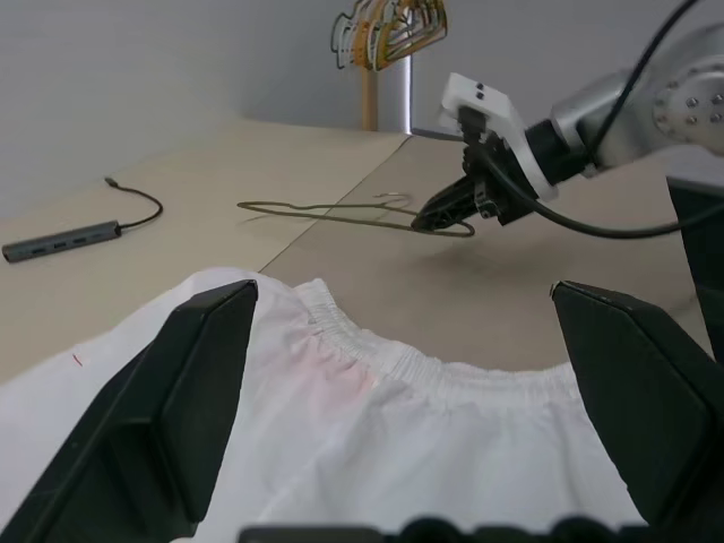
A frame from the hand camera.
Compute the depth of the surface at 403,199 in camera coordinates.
About 21.7 in from the camera.
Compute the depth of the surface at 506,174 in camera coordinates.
About 12.6 in from the camera.
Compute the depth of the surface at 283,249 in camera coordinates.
About 18.3 in from the camera.
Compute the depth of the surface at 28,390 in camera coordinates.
About 11.9 in from the camera.
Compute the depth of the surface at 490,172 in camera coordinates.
About 12.8 in from the camera.
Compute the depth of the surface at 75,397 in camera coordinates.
About 11.5 in from the camera.
